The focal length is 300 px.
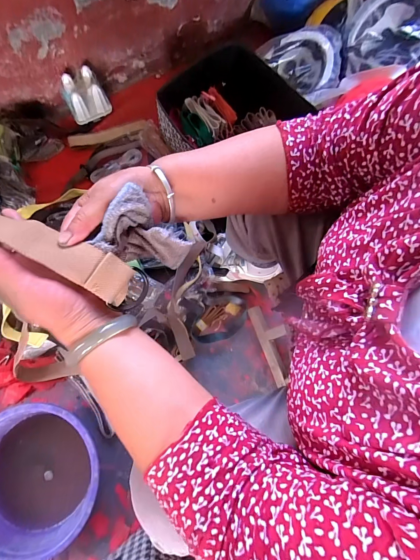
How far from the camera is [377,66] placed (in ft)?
3.072

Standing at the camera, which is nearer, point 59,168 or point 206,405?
point 206,405

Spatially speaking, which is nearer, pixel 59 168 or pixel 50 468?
pixel 50 468

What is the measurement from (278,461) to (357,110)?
0.320m

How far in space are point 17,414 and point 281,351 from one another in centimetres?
64.4

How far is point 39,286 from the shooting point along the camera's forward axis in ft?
0.776

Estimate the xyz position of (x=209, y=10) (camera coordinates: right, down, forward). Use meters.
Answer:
(-0.007, -0.867, 0.946)

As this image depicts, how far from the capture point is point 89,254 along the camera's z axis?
261 mm

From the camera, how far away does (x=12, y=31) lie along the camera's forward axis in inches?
28.41

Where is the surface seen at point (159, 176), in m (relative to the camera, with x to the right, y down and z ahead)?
(-0.053, -0.106, 0.298)

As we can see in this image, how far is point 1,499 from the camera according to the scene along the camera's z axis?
24.45 inches

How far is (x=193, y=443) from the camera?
240 mm

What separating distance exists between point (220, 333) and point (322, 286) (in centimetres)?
52.0

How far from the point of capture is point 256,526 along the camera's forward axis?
20.5 cm

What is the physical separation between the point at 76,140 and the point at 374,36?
3.115 ft

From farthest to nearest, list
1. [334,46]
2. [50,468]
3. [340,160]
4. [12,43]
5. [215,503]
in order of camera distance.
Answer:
[334,46] → [12,43] → [50,468] → [340,160] → [215,503]

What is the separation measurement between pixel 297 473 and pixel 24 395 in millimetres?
735

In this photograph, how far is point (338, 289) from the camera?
267 mm

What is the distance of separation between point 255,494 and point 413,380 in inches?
5.24

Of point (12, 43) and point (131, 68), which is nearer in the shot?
point (12, 43)

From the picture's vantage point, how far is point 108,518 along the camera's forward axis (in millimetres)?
674

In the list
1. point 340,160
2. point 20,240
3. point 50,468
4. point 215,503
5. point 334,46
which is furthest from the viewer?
point 334,46

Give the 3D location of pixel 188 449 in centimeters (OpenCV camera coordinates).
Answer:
(-1.9, 13.5, 23.8)
